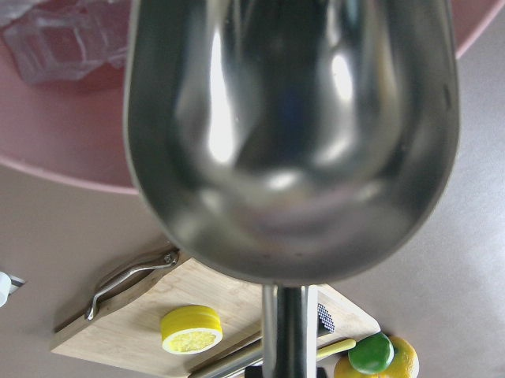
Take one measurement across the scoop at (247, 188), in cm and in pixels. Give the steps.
Real size ≈ 11.5 cm
Opposite edges: (139, 188), (442, 188)
Size in pixels = 442 − 139 = 303 px
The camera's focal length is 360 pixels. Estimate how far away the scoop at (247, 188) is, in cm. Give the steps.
Depth = focal length × real size / size in pixels = 360 × 11.5 / 303 = 13.7 cm
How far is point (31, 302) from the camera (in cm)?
32.7
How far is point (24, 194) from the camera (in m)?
0.245
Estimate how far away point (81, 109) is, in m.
0.152
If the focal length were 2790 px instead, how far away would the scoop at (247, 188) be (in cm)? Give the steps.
Depth = focal length × real size / size in pixels = 2790 × 11.5 / 303 = 105.9 cm
